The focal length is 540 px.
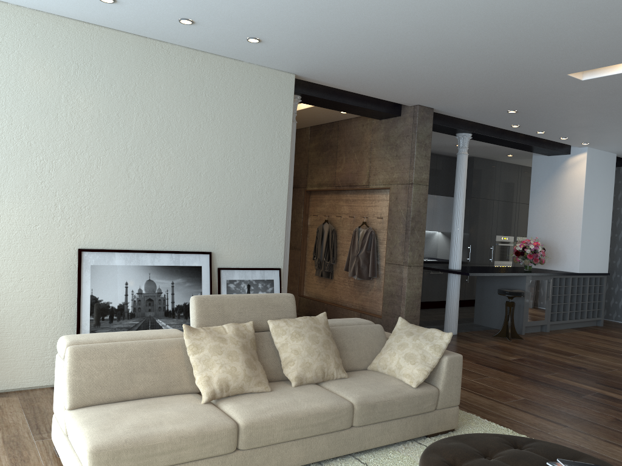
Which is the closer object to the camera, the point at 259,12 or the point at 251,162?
the point at 259,12

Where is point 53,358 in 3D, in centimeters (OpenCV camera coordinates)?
(-210, 103, 440)

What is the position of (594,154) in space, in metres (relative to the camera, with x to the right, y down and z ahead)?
(4.69, -1.30, 8.89)

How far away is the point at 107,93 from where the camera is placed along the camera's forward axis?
453 cm

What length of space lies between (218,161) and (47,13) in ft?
5.96

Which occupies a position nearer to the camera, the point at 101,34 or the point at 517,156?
the point at 101,34

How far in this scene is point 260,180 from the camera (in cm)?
539

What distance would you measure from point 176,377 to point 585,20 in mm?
3628

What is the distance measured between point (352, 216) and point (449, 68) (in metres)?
3.04

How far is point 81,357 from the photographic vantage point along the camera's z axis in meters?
3.01

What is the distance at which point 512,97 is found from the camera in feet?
19.6

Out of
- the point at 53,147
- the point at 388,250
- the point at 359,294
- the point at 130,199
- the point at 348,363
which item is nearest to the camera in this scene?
the point at 348,363

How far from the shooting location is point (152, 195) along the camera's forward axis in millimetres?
4785

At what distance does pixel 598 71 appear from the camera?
16.5 ft

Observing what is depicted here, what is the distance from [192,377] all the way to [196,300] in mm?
496

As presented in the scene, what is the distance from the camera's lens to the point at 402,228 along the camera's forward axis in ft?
22.0

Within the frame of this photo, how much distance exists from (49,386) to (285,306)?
84.7 inches

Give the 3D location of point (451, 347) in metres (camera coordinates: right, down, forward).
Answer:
(1.78, 1.46, 6.85)

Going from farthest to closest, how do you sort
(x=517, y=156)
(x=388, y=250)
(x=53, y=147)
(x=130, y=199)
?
(x=517, y=156) → (x=388, y=250) → (x=130, y=199) → (x=53, y=147)

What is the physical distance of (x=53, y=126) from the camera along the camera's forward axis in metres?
4.31

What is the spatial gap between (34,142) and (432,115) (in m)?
4.49

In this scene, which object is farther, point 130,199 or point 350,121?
point 350,121

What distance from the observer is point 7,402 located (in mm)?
3991
